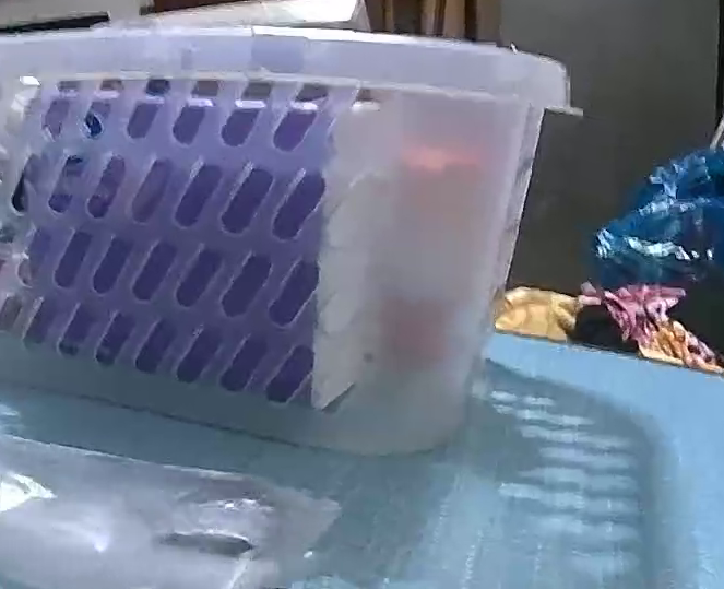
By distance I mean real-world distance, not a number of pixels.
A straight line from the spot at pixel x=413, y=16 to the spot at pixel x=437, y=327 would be 2554 millimetres long.
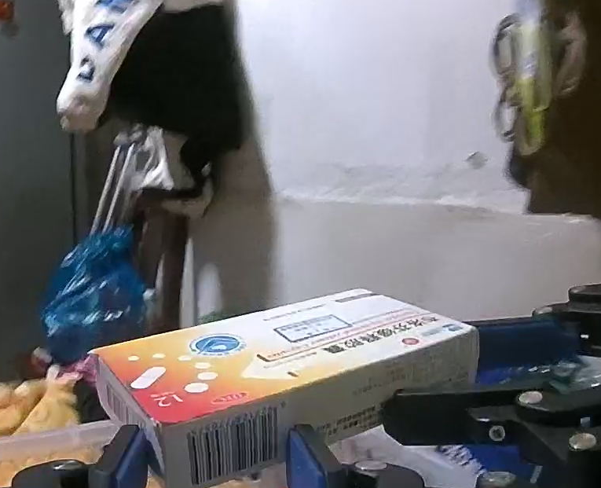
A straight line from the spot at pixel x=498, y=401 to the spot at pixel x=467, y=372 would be 43 millimetres long.
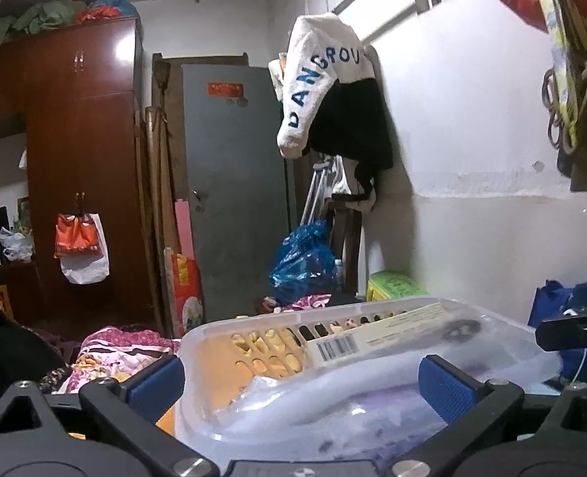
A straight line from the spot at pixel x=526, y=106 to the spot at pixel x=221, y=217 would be 2217 millimetres long.
